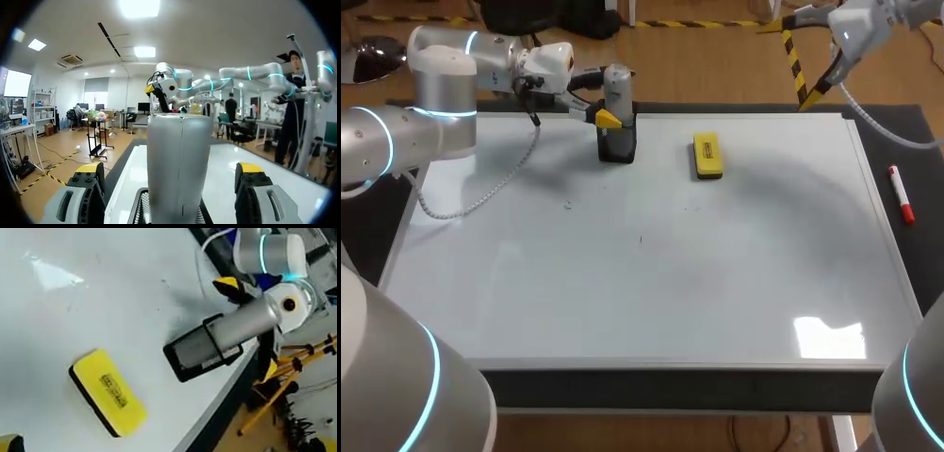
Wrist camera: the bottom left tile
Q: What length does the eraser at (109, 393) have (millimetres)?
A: Looks like 111 mm.
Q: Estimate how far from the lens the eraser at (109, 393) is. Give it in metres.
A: The camera is 0.296 m from the eraser at (109, 393).
